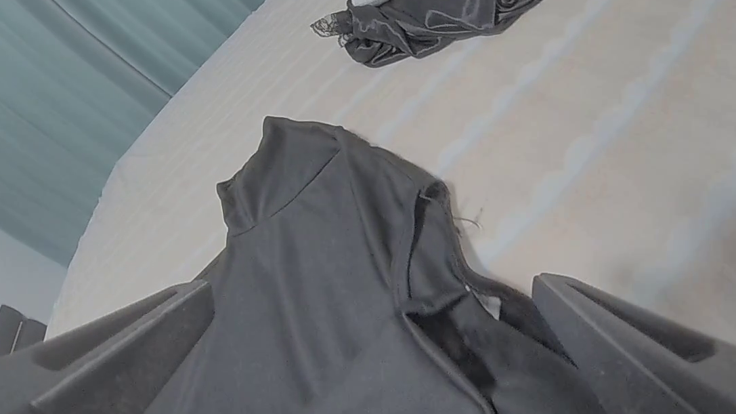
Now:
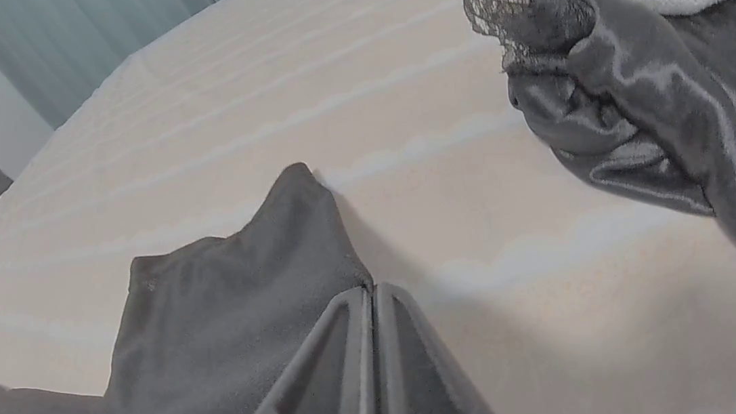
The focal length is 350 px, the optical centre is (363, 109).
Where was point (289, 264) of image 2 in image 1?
[289, 140]
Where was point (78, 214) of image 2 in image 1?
[154, 238]
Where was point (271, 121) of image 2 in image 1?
[260, 119]
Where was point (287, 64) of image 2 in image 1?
[257, 96]
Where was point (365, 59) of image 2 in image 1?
[296, 72]
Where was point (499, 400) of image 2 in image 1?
[358, 128]
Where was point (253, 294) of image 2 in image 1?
[279, 156]
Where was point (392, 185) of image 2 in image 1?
[318, 104]
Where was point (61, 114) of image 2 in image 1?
[62, 247]
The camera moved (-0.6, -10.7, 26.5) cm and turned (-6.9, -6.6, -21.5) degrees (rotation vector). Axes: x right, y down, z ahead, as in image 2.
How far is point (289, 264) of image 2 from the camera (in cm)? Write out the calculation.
Match in image 1: (289, 140)
Lens distortion: too large to triangulate
Depth: about 14.9 cm
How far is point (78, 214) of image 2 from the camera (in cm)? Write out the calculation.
Match in image 1: (154, 238)
Lens distortion: too large to triangulate
Depth: about 34.8 cm
